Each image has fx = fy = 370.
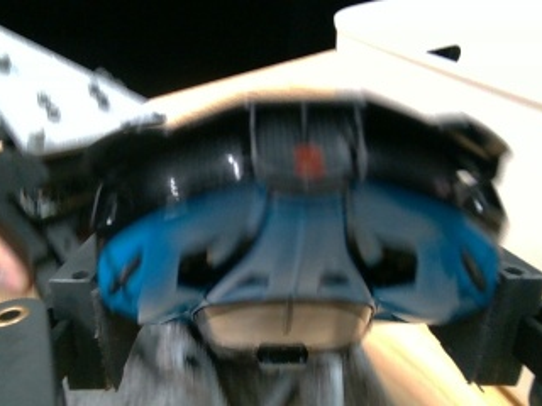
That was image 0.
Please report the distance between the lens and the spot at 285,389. 184 millimetres
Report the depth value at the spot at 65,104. 145 millimetres
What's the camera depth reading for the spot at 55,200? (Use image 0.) 167 millimetres
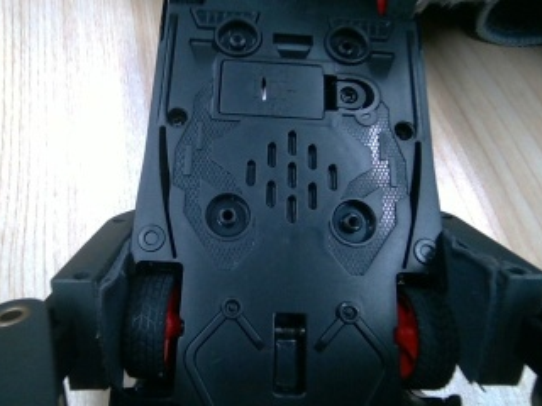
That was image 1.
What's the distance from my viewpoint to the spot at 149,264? 70 millimetres
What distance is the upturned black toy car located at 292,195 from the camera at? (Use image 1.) 74 millimetres
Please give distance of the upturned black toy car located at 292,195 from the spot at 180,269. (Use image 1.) 27 millimetres
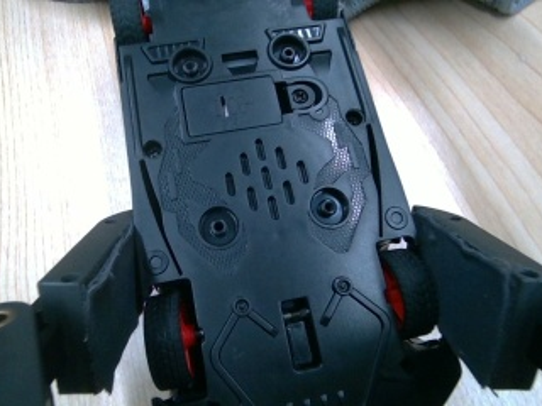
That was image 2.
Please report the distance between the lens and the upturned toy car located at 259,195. 82 millimetres
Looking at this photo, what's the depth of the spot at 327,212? 82 millimetres
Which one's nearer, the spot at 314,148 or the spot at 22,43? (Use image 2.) the spot at 314,148
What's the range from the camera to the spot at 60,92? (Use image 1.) 122 millimetres
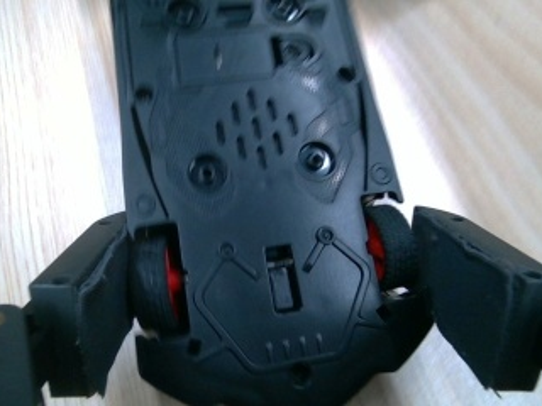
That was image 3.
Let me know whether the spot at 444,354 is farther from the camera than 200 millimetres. no
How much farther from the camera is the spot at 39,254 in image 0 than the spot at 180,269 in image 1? 82 millimetres
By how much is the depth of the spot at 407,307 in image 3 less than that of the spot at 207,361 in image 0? 97 millimetres
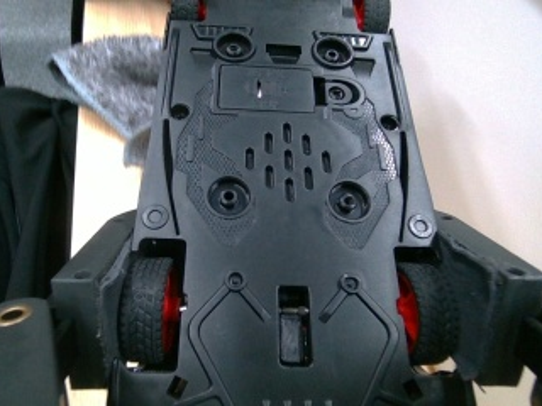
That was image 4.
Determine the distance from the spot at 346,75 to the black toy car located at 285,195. 39 millimetres
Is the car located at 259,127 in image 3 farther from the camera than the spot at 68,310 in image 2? yes
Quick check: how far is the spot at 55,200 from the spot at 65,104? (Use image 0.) 49 millimetres
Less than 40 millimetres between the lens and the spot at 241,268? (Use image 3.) no
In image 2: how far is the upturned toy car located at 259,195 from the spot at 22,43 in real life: 143 millimetres
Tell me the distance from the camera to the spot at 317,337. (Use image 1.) 68 millimetres
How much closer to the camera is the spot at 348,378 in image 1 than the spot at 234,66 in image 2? 22 millimetres
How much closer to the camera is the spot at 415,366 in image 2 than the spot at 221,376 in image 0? 102 millimetres
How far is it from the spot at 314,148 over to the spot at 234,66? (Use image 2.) 28 millimetres
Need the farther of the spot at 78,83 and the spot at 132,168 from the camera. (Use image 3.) the spot at 78,83
